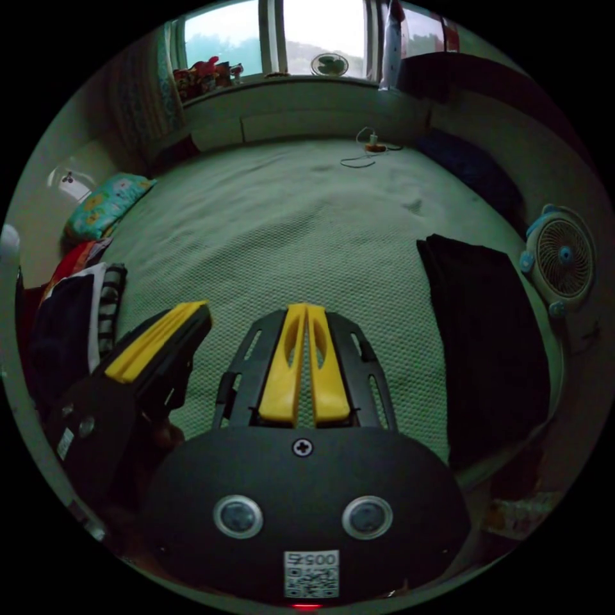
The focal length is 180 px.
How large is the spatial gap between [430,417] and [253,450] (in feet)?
0.85

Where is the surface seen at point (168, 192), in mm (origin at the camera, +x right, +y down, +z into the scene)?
(-680, -570, 580)

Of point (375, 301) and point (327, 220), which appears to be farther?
point (327, 220)

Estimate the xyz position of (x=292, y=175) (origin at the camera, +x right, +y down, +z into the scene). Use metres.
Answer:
(-0.063, -0.485, 0.528)

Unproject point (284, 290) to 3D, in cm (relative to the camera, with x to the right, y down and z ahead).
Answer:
(-4.3, -3.6, 29.3)

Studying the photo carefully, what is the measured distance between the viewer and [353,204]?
1.323 feet

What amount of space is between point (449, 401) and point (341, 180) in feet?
2.11

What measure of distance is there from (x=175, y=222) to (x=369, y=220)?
0.55m

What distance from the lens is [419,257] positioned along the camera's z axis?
308 mm

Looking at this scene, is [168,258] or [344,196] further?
[344,196]

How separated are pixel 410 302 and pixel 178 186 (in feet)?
3.44

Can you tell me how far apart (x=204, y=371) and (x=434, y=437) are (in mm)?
353

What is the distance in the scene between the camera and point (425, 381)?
21.3cm

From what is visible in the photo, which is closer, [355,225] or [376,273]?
[376,273]

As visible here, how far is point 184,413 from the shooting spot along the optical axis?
0.684 feet

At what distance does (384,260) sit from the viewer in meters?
0.31

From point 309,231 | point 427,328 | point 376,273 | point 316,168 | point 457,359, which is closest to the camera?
point 457,359

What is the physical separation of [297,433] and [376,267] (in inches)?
12.02

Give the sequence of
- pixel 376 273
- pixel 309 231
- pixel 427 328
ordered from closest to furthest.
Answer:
pixel 427 328
pixel 376 273
pixel 309 231

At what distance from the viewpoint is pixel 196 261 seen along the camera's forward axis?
13.05 inches

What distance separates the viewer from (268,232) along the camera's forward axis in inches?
14.02

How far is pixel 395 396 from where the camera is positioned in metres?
0.21

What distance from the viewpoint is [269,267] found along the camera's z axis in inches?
12.59
